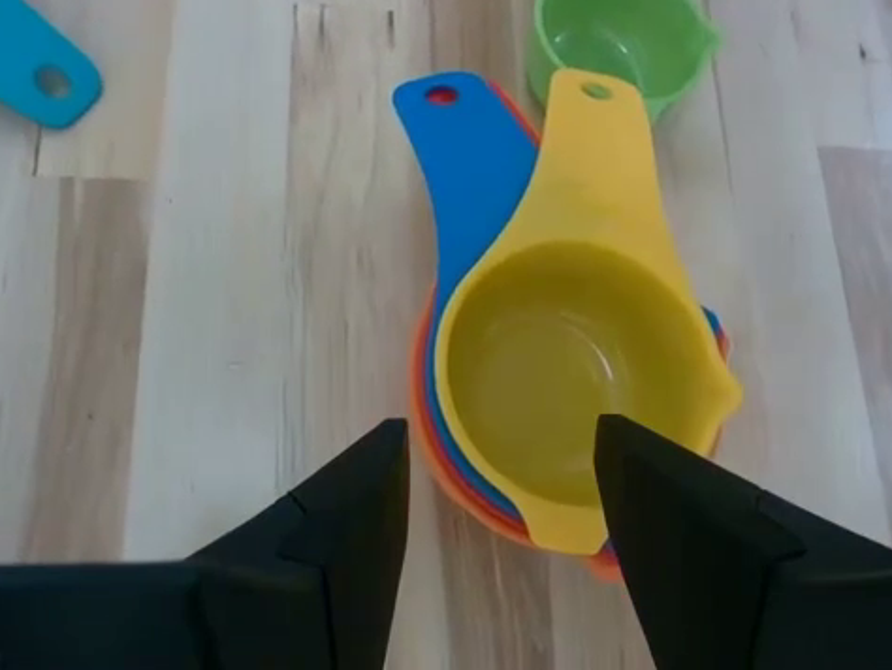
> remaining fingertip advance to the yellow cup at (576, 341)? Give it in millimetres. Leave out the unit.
63
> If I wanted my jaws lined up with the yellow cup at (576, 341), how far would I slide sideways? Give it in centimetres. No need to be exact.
3 right
